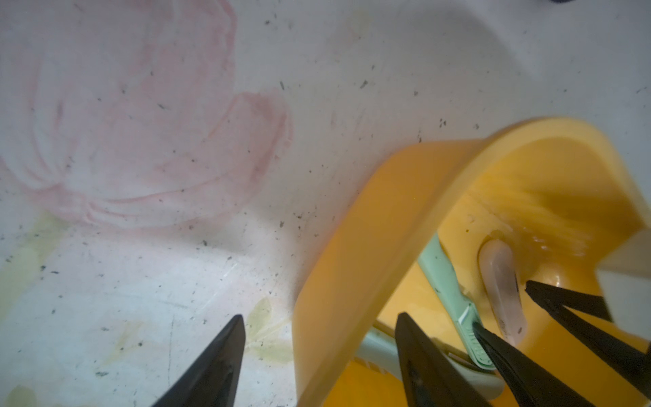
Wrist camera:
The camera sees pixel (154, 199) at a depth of 102 mm.
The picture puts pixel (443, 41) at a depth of 118 mm.
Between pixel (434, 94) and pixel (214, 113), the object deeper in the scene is pixel (434, 94).
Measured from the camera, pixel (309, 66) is 105 mm away.
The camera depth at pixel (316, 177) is 119 mm.
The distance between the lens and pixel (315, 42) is 103 mm.
